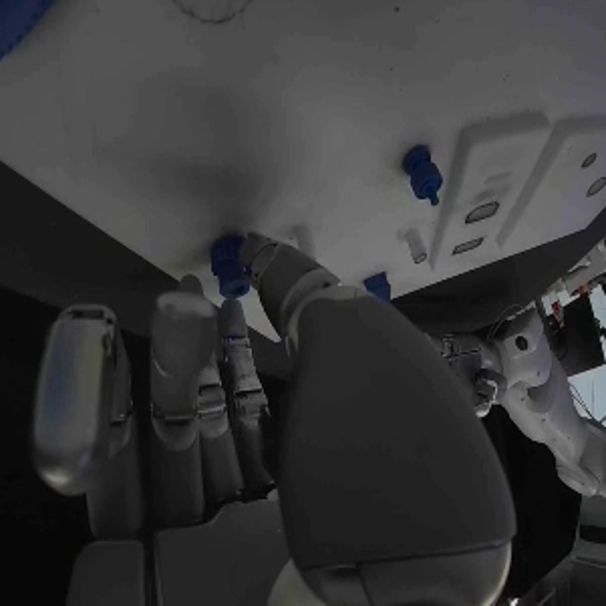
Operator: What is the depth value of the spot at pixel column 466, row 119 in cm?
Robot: 10.0
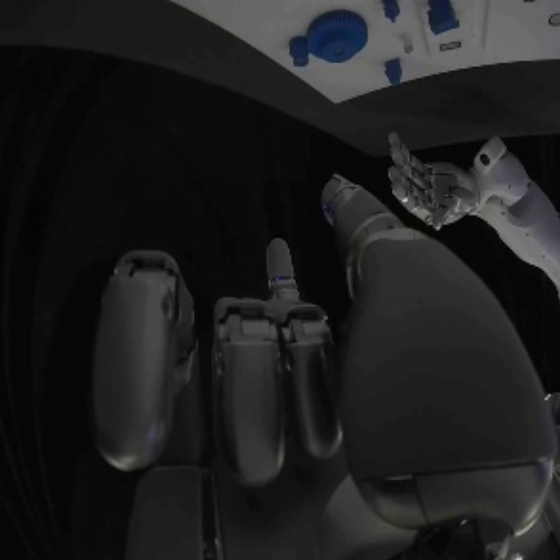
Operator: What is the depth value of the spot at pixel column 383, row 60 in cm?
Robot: 25.1
